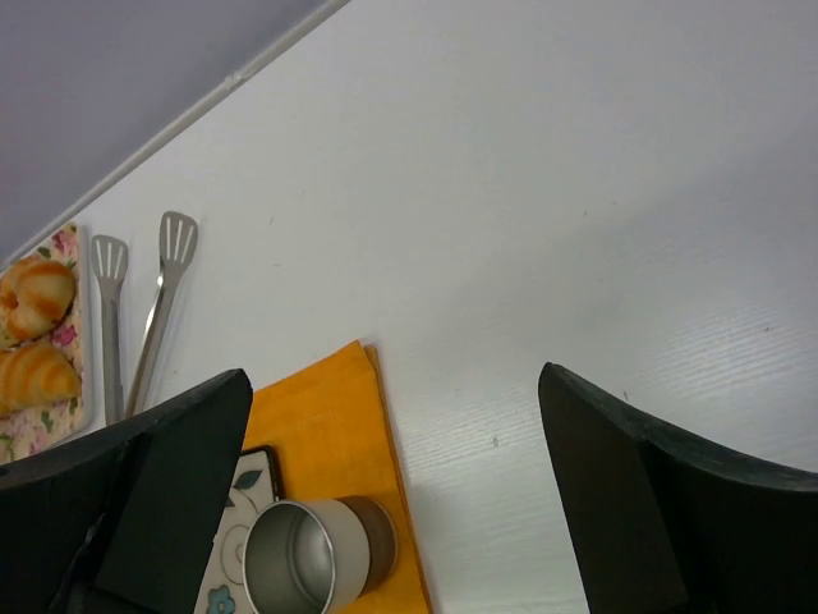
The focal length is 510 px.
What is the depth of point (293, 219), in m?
0.489
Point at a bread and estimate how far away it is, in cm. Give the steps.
Position in the image: (38, 288)
Endpoints: (37, 259), (37, 337)
Size in pixels = 337 - 259 = 78 px
Physical size: about 10.0 cm
Distance from the camera = focal length * physical size / size in pixels = 510 * 10.0 / 78 = 65.4 cm
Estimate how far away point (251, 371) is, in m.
0.476
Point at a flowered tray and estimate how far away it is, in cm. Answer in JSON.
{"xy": [32, 429], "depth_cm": 64.9}
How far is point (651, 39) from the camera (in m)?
0.348
